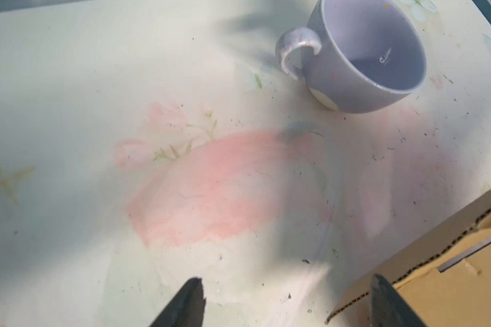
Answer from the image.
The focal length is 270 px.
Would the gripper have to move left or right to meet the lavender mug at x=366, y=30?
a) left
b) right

b

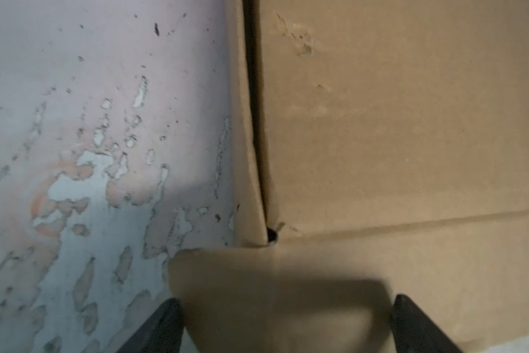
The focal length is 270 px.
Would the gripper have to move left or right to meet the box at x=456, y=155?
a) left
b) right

b

